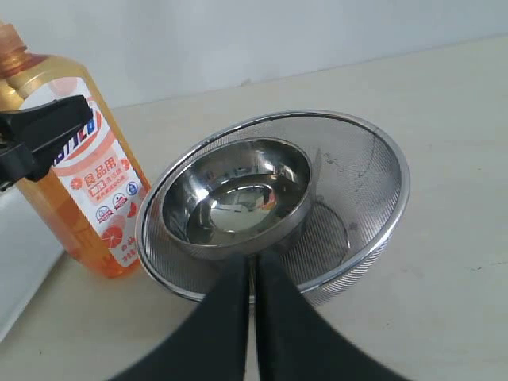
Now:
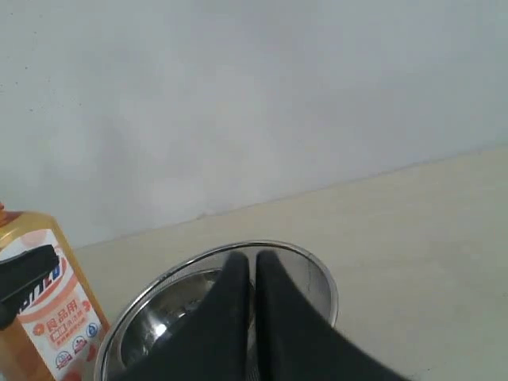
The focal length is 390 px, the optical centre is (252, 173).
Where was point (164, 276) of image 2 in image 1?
[207, 141]
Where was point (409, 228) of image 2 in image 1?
[495, 108]
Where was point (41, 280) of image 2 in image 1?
[75, 133]
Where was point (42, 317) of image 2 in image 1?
[79, 171]
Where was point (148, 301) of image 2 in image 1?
[189, 165]
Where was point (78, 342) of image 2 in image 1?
[118, 199]
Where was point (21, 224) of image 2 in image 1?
[48, 68]
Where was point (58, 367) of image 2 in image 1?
[98, 220]
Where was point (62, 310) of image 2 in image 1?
[100, 166]
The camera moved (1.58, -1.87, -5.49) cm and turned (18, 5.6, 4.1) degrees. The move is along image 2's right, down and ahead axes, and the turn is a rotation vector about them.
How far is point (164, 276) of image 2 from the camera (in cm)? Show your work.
In image 1: (207, 141)
Lens distortion: small
Without the rotation = (207, 141) rotated by (-18, -5.6, -4.1) degrees = (168, 271)
Disparity in y = 271 − 276 = -5 px, too small to triangulate
Depth by eye ≈ 43.9 cm
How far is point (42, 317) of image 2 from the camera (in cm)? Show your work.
In image 1: (79, 171)
Lens distortion: small
Without the rotation = (79, 171) rotated by (-18, -5.6, -4.1) degrees = (24, 316)
Disparity in x = 24 − 42 = -18 px
Pixels from centre = 24 − 252 = -228 px
Depth = (focal length × move right − pixels from centre × move ahead) ÷ disparity = (390 × 1.58 − (-228) × (-5.49)) ÷ (-18) = (616.2 − 1251.72) ÷ (-18) = -635.52 ÷ (-18) = 35.3 cm
